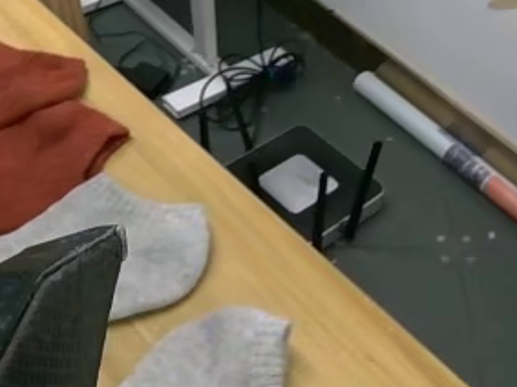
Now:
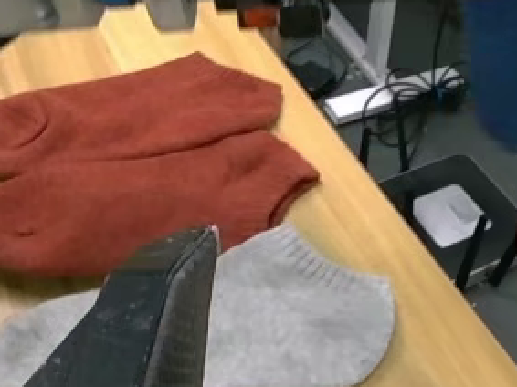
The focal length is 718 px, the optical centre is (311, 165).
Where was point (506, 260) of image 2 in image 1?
[356, 214]
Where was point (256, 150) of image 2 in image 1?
[65, 119]
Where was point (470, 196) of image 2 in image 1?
[314, 162]
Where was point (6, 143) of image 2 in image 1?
out of view
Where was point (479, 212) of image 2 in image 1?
[320, 172]
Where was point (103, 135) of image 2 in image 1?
out of view
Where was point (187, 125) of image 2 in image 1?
out of view
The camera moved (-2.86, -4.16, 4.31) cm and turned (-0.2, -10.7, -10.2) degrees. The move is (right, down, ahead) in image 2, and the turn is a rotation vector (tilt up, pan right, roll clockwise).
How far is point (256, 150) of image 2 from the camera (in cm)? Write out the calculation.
In image 1: (65, 119)
Lens distortion: small
Without the rotation = (65, 119) rotated by (0.2, 10.7, 10.2) degrees = (218, 89)
Parallax in y = 89 - 150 = -61 px
Pixels from centre = 89 - 165 = -76 px
Depth = (focal length * move down - pixels from centre * move ahead) / parallax = (718 * (-4.16) - (-76) * 4.31) / (-61) = (-2986.88 - (-327.56)) / (-61) = -2659.32 / (-61) = 43.6 cm
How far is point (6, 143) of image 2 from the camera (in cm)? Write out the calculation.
In image 1: out of view, so can't triangulate
Depth by eye: about 42.7 cm
